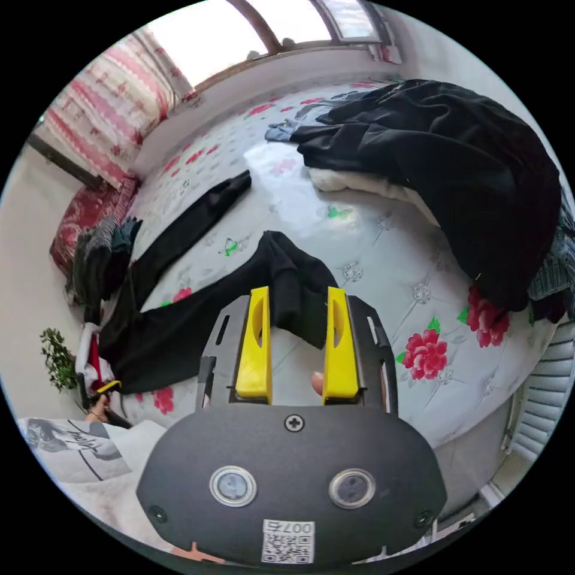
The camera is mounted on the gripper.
From the viewpoint of this photo, the spot at pixel (398, 226) is 28.5 cm away.
The range from the camera to the spot at pixel (287, 191) is 39.9 cm.
The estimated depth of the spot at pixel (254, 185) from the camera is 44.9 cm.
The spot at pixel (224, 272) appears at a camera distance of 38.4 cm.
As the crow flies, the spot at pixel (335, 416) to the spot at pixel (150, 387) is 56.0 cm.
The estimated depth of the spot at pixel (186, 412) from the camera is 30.9 cm.
The spot at pixel (186, 412) and the spot at pixel (224, 272) are 36.5 cm apart.
